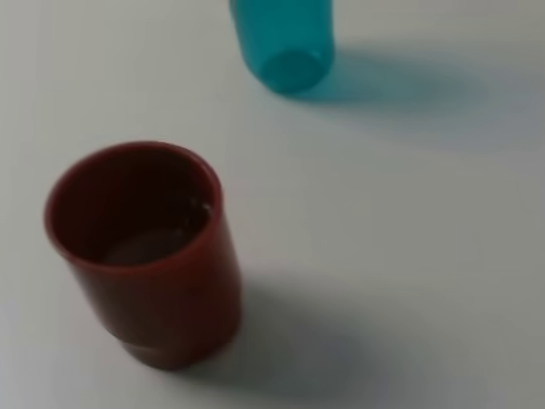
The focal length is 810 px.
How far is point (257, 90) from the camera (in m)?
0.543
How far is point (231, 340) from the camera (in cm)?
42.7
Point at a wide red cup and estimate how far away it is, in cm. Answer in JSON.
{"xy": [134, 215], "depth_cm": 40.7}
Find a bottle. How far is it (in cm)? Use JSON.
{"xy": [285, 32], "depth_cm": 50.4}
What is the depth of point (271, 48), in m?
0.515
